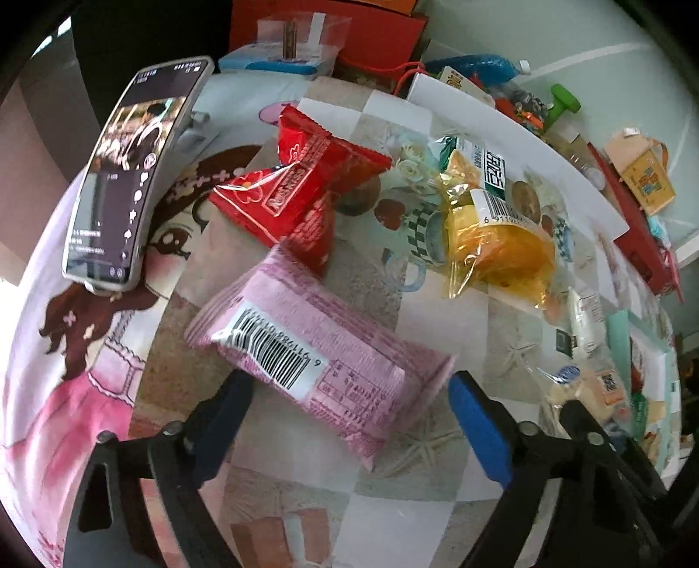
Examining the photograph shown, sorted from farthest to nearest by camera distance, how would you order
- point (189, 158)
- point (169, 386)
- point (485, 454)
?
1. point (189, 158)
2. point (169, 386)
3. point (485, 454)

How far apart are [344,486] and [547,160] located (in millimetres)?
389

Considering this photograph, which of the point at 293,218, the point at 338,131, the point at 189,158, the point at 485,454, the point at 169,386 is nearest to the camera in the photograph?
the point at 485,454

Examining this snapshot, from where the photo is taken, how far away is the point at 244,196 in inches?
4.61

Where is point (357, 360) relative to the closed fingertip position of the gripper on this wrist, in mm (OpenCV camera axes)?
(4, -13, -33)

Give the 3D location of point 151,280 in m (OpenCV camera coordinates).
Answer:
(-0.110, -0.011, 0.122)

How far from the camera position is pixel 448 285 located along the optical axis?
0.517ft

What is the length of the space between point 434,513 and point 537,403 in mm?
103

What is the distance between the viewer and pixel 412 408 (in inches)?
4.28

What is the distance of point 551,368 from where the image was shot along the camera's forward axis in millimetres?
157

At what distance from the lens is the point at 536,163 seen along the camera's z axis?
0.243 metres

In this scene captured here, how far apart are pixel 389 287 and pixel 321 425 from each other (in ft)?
0.268

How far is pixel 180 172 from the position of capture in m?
0.147

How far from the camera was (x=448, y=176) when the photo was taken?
0.155 metres

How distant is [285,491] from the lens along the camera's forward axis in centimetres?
10.3

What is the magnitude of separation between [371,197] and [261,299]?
4.31 inches

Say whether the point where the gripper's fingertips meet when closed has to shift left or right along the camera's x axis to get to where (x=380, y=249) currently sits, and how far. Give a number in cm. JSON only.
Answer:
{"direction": "right", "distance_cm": 1.9}

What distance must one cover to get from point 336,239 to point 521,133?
27.7 cm

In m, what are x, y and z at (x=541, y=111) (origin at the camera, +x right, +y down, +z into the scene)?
(0.383, -0.376, 0.326)

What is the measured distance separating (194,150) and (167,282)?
11.0cm

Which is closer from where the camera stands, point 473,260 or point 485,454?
point 485,454

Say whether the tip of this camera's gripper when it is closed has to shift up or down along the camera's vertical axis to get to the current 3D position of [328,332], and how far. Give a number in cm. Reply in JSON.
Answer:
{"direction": "up", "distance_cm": 2.3}

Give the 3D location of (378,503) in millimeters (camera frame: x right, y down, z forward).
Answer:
(16, 104, 109)

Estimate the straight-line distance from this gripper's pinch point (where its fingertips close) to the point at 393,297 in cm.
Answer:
4.8

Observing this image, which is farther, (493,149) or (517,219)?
(493,149)

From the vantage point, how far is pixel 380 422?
95mm
